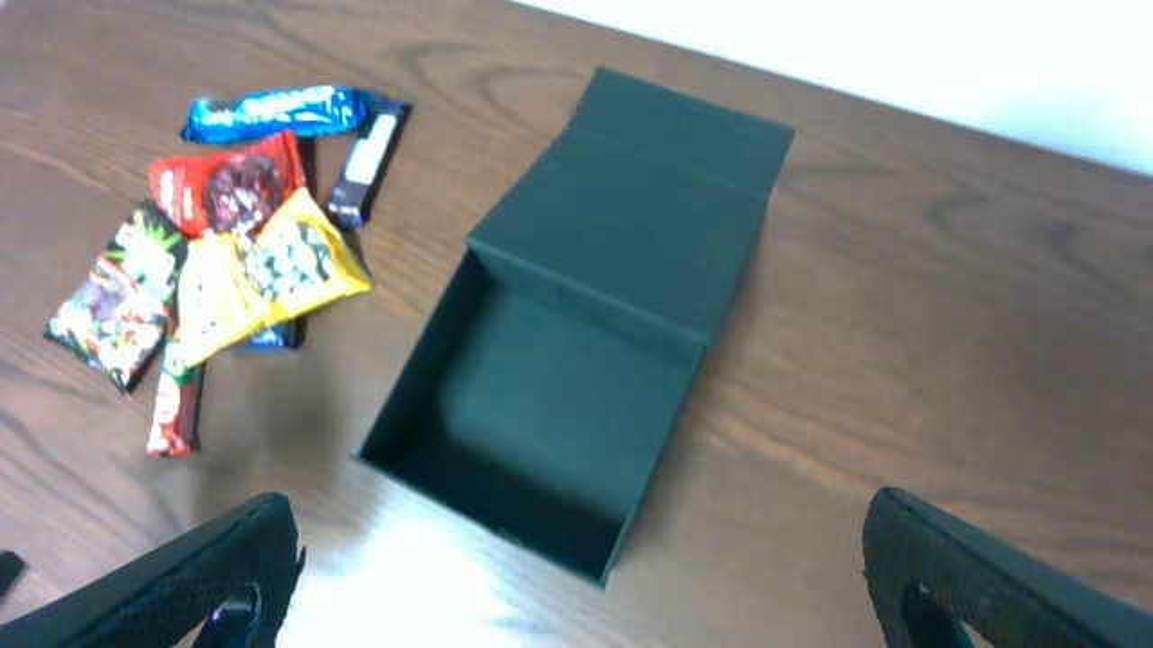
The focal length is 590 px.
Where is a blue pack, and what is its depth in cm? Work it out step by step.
Position in the image: (314, 110)
Opposite edges: (189, 121), (372, 106)
Span in pixels = √((372 - 189)² + (121 - 106)²) = 184 px
Real span ≈ 18.0 cm
Depth = focal length · real span / span in pixels = 590 · 18.0 / 184 = 57.7 cm
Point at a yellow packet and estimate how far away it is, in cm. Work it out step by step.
Position in the image: (254, 281)
Opposite edges: (179, 306), (341, 235)
Span in pixels = √((341 - 179)² + (306 - 235)²) = 177 px
Real span ≈ 15.1 cm
Depth = focal length · real span / span in pixels = 590 · 15.1 / 177 = 50.3 cm
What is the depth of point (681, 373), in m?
0.485
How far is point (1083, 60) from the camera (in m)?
0.444
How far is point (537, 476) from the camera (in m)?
0.475
